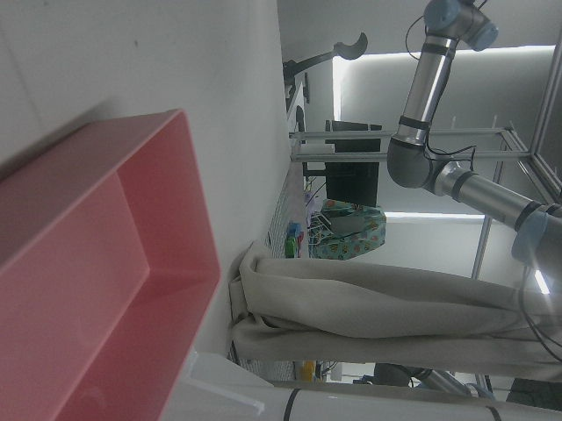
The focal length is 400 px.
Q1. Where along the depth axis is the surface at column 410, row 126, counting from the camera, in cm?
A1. Maybe 105.3cm.

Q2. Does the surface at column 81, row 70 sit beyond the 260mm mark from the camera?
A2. Yes

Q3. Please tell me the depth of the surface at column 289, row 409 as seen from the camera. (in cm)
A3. About 52.4cm from the camera.

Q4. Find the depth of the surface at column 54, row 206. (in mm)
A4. Close to 262mm.

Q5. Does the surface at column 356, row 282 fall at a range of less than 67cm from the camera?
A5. No

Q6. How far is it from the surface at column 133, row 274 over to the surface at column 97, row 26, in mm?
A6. About 292mm.

